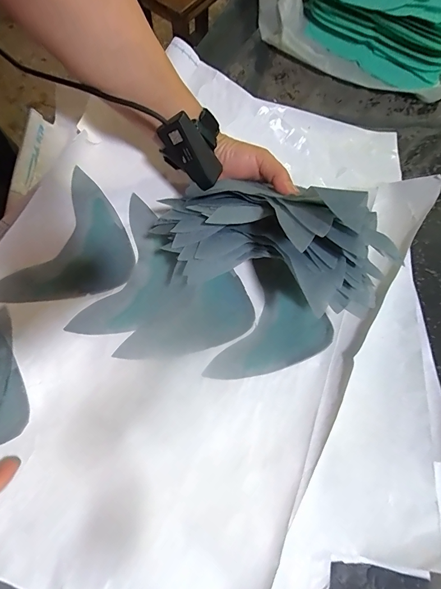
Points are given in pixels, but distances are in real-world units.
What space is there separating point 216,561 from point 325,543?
10.2 cm

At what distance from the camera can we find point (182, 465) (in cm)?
31.5

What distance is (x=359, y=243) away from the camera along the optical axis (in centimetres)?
27.3

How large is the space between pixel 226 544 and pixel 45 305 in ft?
0.949

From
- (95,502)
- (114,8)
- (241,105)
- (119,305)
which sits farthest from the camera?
(241,105)

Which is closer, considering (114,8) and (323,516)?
(114,8)

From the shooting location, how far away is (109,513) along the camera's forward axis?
296 mm

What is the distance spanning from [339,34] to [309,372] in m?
0.519

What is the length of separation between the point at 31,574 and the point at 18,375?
6.65 inches

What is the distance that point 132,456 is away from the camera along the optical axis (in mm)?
317

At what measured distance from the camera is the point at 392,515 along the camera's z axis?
0.946 ft

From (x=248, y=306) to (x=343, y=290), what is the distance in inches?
4.45

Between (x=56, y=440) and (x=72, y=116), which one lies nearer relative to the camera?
(x=56, y=440)

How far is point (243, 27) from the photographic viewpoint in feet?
1.633

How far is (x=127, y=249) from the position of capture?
0.383 meters

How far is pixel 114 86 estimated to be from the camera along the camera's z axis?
282 mm

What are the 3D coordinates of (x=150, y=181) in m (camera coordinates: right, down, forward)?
(-0.088, -0.142, 0.411)

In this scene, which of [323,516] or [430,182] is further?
[430,182]

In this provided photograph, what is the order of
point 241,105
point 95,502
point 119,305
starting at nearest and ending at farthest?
point 95,502, point 119,305, point 241,105

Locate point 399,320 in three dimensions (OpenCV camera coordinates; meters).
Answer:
(0.190, 0.028, 0.349)

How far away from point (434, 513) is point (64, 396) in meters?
0.356

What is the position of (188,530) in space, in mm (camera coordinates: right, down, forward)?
(-29, 209, 290)

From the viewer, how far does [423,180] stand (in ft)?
1.238
